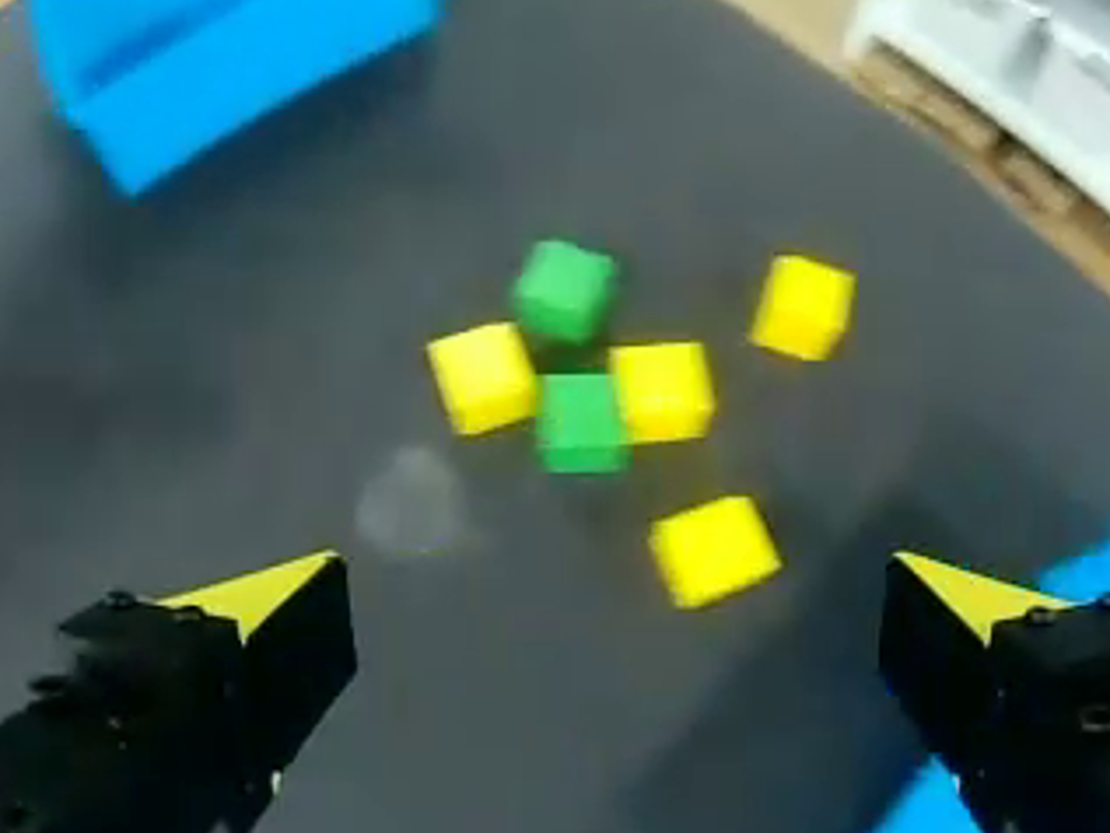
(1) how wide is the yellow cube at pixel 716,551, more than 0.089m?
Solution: no
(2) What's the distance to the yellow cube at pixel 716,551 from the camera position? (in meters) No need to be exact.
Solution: I'd say 0.25m.
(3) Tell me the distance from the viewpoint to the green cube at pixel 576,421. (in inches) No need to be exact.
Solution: Looks like 11in.
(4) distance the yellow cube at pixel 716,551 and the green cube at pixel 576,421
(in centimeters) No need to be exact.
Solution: About 7cm.
